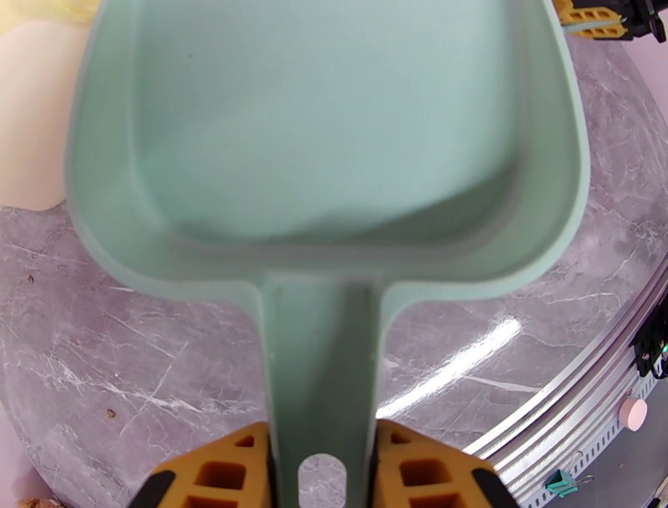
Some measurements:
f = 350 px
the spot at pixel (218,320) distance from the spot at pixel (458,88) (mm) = 248
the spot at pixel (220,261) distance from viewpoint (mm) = 88
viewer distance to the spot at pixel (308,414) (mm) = 70
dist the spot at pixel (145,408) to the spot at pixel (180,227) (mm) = 255
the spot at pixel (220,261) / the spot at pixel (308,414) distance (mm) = 44
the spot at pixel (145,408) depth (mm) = 269
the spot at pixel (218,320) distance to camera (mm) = 276
